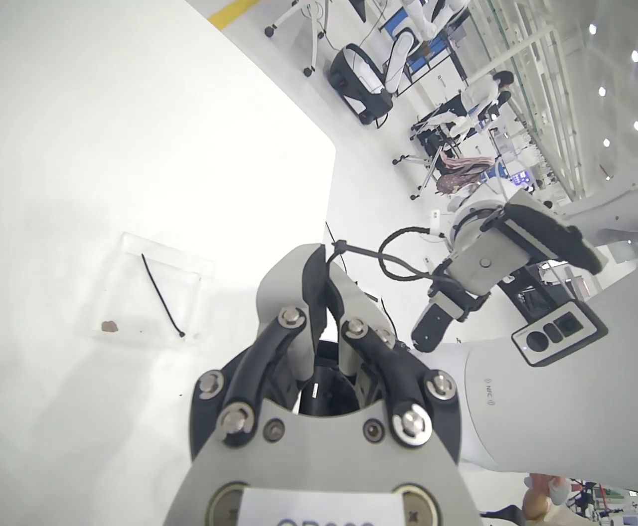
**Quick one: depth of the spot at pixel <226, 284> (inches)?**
12.2 inches

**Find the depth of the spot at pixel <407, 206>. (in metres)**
2.708 metres

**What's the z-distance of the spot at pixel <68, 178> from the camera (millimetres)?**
225 millimetres

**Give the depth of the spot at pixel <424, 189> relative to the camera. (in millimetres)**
3205 millimetres

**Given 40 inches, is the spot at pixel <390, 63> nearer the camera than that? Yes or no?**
no

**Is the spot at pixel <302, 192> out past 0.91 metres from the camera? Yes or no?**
no

